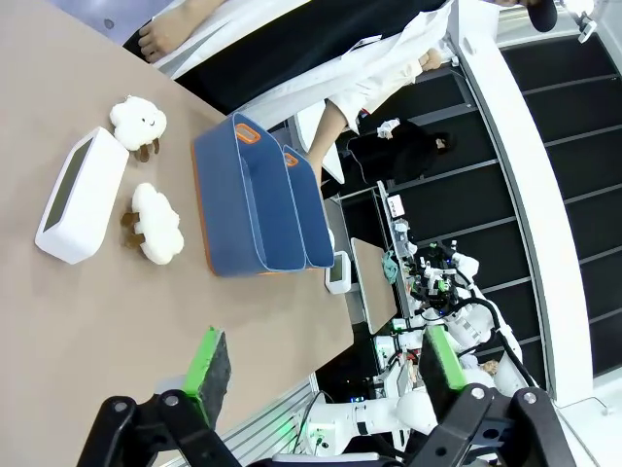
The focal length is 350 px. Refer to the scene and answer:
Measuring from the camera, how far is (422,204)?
13.086ft

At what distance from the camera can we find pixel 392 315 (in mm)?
2869

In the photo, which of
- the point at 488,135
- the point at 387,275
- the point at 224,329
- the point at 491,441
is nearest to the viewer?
the point at 491,441

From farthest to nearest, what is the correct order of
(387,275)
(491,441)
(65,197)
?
1. (387,275)
2. (65,197)
3. (491,441)

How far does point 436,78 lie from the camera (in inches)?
152.66

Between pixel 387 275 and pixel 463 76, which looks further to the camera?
pixel 463 76

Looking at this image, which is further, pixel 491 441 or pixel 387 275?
pixel 387 275

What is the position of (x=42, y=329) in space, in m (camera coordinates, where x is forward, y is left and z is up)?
(0.259, 0.255, -0.086)

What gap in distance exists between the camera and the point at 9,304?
9.08 inches

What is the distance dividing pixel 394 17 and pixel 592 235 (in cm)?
395.7

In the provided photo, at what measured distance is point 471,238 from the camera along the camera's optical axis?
3789mm

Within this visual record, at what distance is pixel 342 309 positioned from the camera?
1164 mm

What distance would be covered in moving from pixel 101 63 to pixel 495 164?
4.179 metres

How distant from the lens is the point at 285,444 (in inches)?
34.17

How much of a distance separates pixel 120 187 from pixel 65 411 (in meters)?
0.281

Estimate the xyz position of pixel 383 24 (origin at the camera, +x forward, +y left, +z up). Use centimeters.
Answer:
(68.4, -16.6, 48.4)

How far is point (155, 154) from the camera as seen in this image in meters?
0.486

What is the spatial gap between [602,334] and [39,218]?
15.444 ft

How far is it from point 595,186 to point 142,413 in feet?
15.128

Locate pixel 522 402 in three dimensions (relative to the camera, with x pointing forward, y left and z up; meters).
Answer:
(0.082, -0.062, -0.048)

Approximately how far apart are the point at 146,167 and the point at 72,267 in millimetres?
199

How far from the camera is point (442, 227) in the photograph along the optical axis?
390.9 cm

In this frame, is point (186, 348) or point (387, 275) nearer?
point (186, 348)
